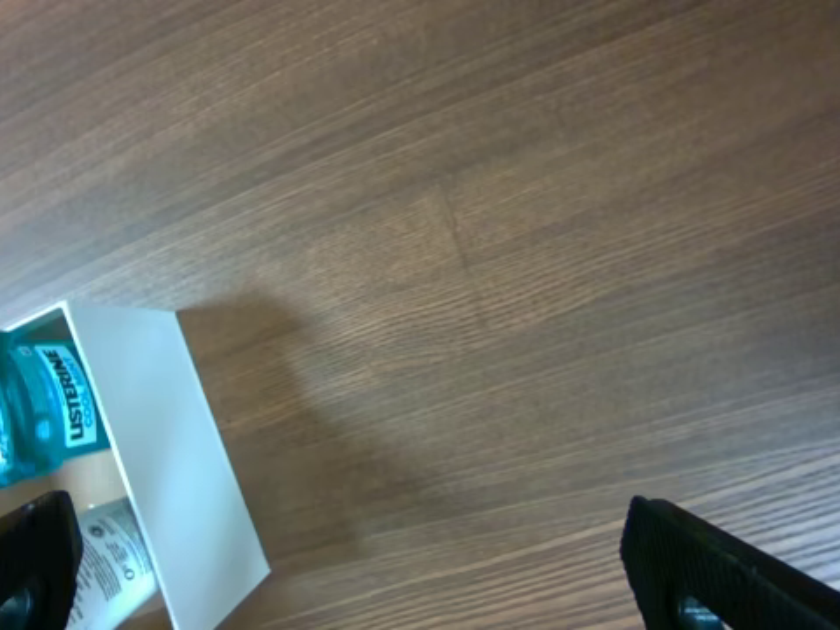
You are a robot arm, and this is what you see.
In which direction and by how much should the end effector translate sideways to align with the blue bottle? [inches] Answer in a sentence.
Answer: The lateral offset of the blue bottle from the gripper fingertips is 6.6 in left.
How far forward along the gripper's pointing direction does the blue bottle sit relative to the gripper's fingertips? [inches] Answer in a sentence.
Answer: The along-axis distance from the fingertips to the blue bottle works out to 5.7 in.
